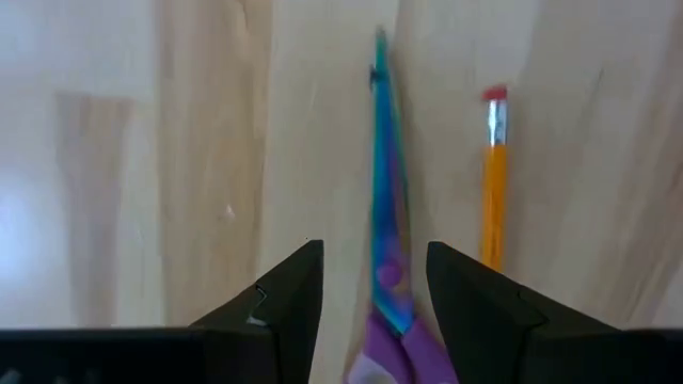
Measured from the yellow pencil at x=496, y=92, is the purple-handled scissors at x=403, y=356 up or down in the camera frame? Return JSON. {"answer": "down"}
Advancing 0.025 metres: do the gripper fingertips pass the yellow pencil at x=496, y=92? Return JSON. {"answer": false}
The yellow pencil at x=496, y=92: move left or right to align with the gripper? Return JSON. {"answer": "left"}
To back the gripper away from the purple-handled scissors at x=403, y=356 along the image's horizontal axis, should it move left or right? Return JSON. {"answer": "left"}
